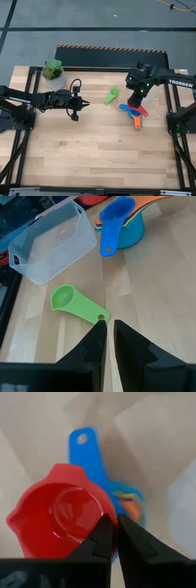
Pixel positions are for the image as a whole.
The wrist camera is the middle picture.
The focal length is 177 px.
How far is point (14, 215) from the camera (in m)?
3.072
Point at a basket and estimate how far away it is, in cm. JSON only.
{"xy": [53, 242], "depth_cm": 52.4}
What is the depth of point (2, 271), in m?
2.044
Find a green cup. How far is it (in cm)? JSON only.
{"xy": [74, 302], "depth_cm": 29.9}
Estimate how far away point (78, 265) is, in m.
0.397
